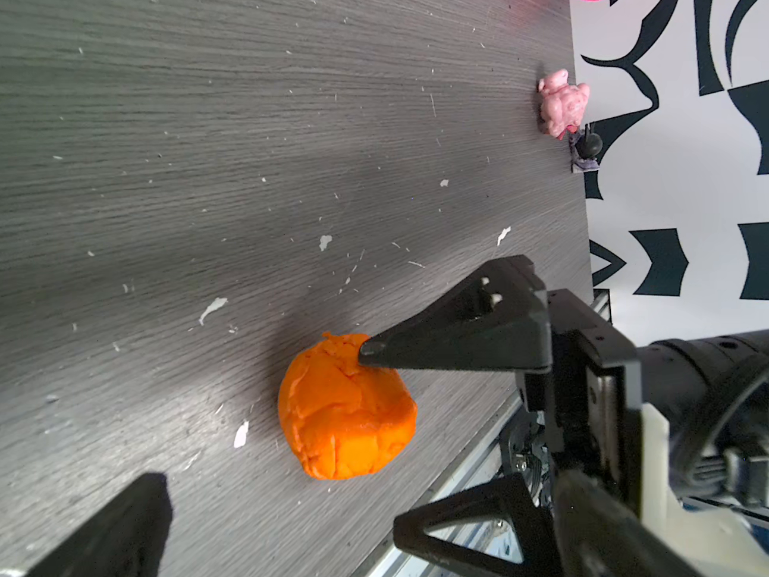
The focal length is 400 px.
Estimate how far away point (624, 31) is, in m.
0.576
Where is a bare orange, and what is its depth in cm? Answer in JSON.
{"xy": [345, 410], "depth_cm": 17.0}
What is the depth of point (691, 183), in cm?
56.4
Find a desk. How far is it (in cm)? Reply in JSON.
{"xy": [78, 176], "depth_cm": 14.7}
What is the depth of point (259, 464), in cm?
20.0
